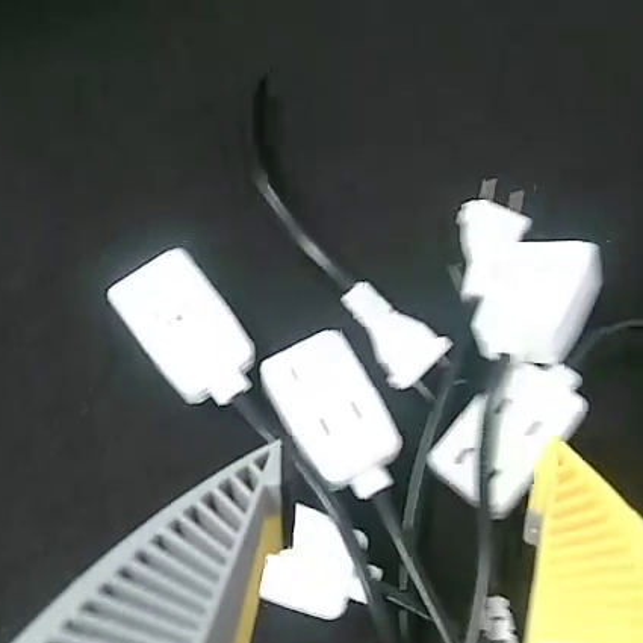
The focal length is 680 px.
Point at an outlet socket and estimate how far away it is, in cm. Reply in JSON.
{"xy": [329, 410], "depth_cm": 22.2}
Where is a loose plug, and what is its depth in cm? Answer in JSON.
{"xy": [394, 338], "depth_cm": 23.8}
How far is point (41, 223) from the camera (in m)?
0.256
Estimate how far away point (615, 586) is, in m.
0.092
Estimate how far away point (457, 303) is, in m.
0.258
